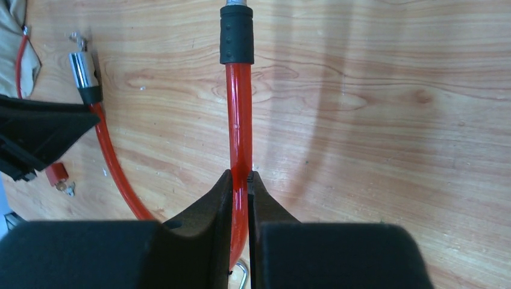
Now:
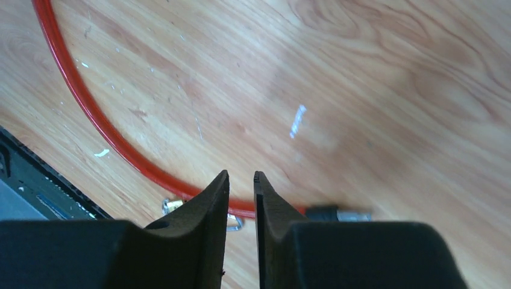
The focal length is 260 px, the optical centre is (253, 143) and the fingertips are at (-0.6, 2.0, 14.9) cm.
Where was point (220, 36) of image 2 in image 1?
[186, 131]
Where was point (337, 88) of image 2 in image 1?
[263, 130]
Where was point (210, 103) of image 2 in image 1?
[197, 181]
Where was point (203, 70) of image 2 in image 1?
[186, 158]
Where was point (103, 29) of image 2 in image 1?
[128, 158]
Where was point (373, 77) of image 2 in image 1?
[279, 112]
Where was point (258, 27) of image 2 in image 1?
[203, 114]
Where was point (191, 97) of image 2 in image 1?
[185, 182]
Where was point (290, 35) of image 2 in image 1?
[221, 110]
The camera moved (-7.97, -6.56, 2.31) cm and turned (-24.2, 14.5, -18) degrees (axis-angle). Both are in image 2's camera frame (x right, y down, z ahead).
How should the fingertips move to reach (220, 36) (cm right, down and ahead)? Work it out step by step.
Same point in image 1: (186, 131)
Lens distortion: small
With the camera's turn undone = (186, 131) rotated by (24.2, -14.5, 18) degrees = (122, -35)
Disparity in x = 122 − 220 = -98 px
Pixels from centre = 122 − 253 = -131 px
Depth = (focal length × move right − pixels from centre × move ahead) ÷ disparity = (260 × (-7.97) − (-131) × 2.31) ÷ (-98) = (-2072.2 − (-302.61)) ÷ (-98) = -1769.59 ÷ (-98) = 18.1 cm
Right of the camera = (x − centre x) × depth ÷ focal length = (220 − 253) × 18.1 ÷ 260 = -2.3 cm
Down from the camera = (y − centre y) × depth ÷ focal length = (36 − 143) × 18.1 ÷ 260 = -7.4 cm
Offset = (right, down, depth) − fingertips = (-2.3, -7.4, 18.1) − (-0.6, 2.0, 14.9) = (-1.7, -9.4, 3.2) cm
Between the fingers? no
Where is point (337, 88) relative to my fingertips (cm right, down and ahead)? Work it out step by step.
Same point in image 1: (263, 130)
Lens distortion: small
With the camera's turn undone = (263, 130) rotated by (24.2, -14.5, 18) degrees = (217, 3)
Disparity in x = 217 − 337 = -120 px
Pixels from centre = 217 − 253 = -36 px
Depth = (focal length × move right − pixels from centre × move ahead) ÷ disparity = (260 × (-7.97) − (-36) × 2.31) ÷ (-120) = (-2072.2 − (-83.16)) ÷ (-120) = -1989.04 ÷ (-120) = 16.6 cm
Right of the camera = (x − centre x) × depth ÷ focal length = (337 − 253) × 16.6 ÷ 260 = 5.4 cm
Down from the camera = (y − centre y) × depth ÷ focal length = (88 − 143) × 16.6 ÷ 260 = -3.5 cm
Offset = (right, down, depth) − fingertips = (5.4, -3.5, 16.6) − (-0.6, 2.0, 14.9) = (6.0, -5.5, 1.7) cm
Between the fingers? no
